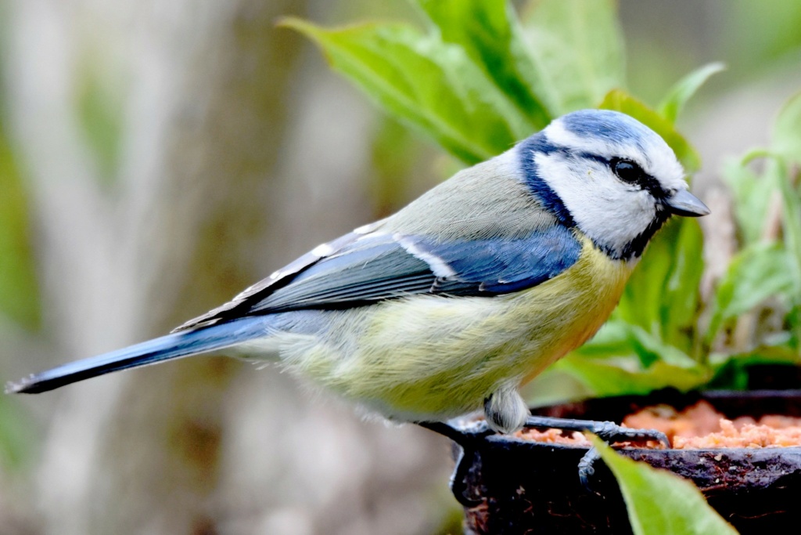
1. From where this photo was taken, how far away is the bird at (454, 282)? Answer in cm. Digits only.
19.9
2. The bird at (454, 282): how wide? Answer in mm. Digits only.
40
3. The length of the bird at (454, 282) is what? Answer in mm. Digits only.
113
